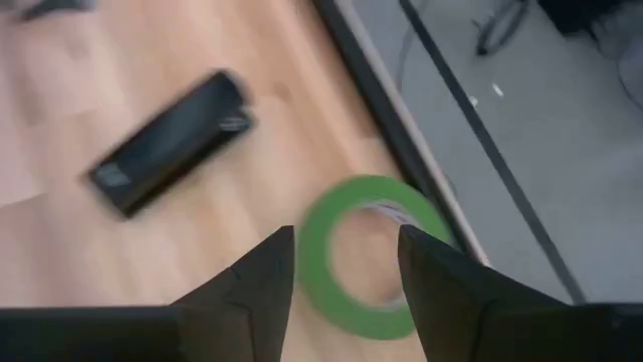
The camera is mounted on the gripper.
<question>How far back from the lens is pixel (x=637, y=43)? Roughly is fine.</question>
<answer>About 2079mm.</answer>
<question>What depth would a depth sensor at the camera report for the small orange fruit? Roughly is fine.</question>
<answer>Not visible.</answer>
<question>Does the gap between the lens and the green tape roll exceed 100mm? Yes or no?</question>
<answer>Yes.</answer>
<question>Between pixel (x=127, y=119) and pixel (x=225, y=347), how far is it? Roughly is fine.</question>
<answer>About 245mm.</answer>
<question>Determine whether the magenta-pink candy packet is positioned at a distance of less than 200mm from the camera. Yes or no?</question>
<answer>Can't see any magenta-pink candy packet.</answer>
